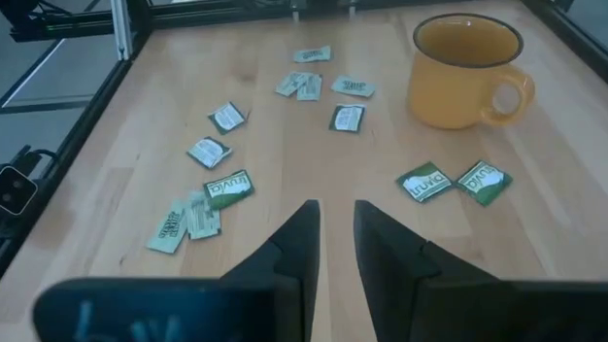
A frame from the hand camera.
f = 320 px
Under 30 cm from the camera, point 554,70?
No.
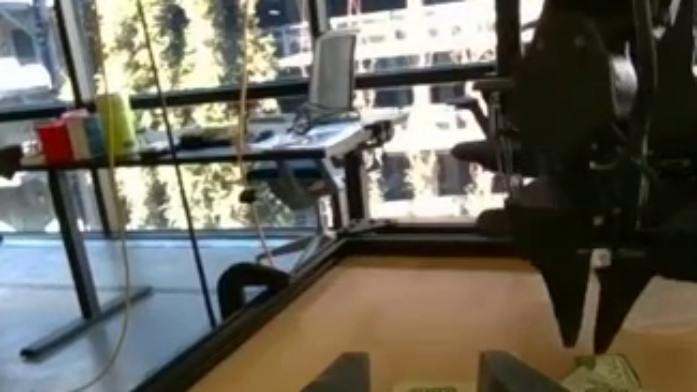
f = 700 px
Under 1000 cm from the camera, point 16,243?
Yes.
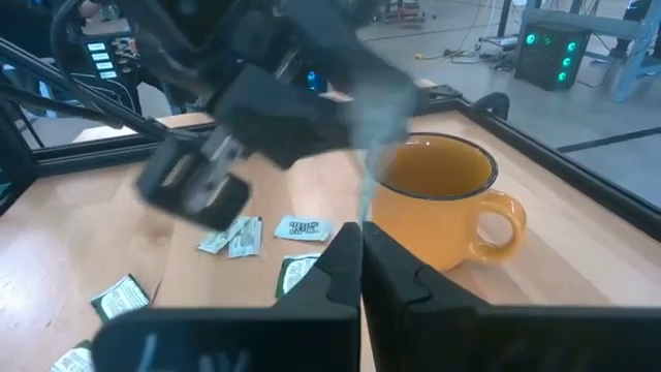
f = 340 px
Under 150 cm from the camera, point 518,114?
No.
